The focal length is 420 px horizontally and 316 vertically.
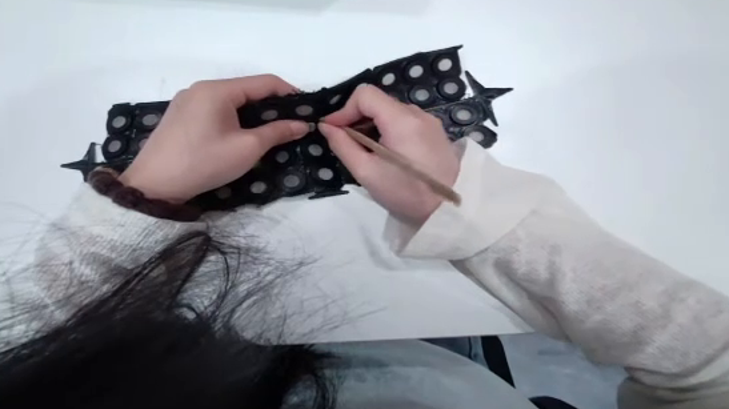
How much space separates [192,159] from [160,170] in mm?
17

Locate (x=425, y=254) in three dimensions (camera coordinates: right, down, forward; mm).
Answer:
(35, 37, 252)

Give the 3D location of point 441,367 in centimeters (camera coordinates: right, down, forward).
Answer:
(6.8, 19.1, 40.6)

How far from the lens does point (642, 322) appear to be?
0.761ft

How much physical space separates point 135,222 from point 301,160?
111 millimetres

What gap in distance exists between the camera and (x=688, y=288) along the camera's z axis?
0.235 metres

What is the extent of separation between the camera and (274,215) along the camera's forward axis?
27.7 centimetres

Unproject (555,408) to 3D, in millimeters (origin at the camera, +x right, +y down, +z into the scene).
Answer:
(209, 295, 509)

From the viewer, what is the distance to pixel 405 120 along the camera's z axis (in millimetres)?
217

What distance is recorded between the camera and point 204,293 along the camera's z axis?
26.1cm

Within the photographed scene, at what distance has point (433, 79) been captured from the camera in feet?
0.941

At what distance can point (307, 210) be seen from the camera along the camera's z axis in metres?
0.280

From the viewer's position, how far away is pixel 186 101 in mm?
213

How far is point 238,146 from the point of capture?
8.64 inches
